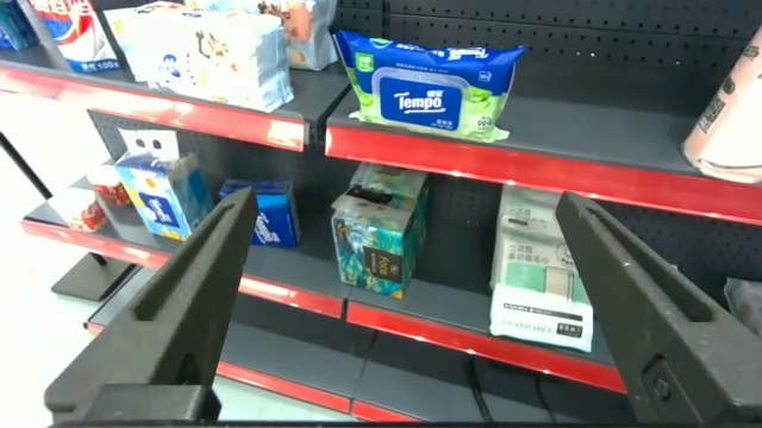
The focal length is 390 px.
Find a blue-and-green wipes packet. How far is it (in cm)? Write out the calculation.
Location: (430, 82)
Edges: (351, 80), (509, 95)
Apparent span = sqrt((509 - 351)**2 + (95 - 80)**2) = 159 px
Actual span ~ 18.2 cm
Depth = focal length * actual span / apparent span = 390 * 18.2 / 159 = 44.6 cm
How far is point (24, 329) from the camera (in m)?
1.197
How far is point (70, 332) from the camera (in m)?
1.194
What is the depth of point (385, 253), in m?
0.690
